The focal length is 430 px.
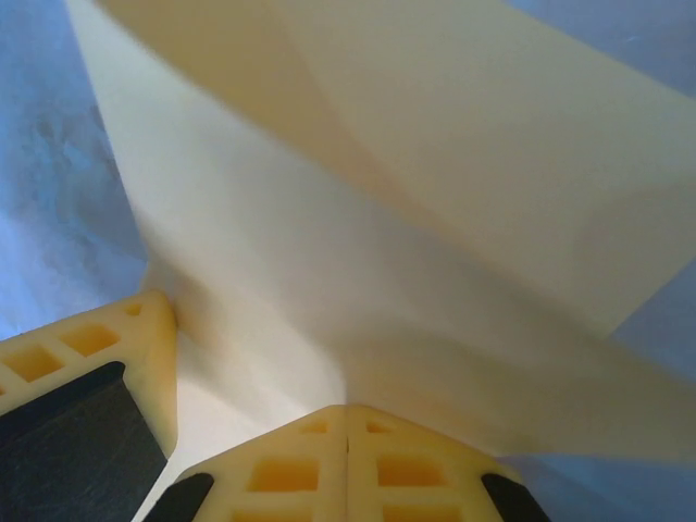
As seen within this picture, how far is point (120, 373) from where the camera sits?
84 mm

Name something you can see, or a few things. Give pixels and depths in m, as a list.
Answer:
- paper [435, 218]: 0.069 m

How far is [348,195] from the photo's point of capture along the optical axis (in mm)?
77

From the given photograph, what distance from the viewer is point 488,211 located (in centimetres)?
6.4

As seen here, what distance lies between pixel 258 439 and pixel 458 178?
5.5 cm

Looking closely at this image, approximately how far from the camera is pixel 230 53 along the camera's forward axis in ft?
0.276

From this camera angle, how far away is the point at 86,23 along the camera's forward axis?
4.32 inches

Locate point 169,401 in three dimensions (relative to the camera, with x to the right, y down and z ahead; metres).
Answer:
(-0.043, 0.033, 0.102)

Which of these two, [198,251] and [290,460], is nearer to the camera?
[290,460]

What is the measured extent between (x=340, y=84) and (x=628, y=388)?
64 millimetres

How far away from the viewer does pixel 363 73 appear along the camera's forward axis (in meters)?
0.069

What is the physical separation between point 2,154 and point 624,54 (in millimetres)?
199

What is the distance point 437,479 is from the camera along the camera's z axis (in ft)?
0.225

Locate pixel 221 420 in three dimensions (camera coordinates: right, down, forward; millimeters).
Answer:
(-36, 44, 121)

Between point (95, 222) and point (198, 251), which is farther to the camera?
point (95, 222)

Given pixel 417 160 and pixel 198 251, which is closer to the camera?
pixel 417 160

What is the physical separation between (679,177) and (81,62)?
0.138 m

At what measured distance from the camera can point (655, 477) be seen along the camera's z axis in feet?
0.201
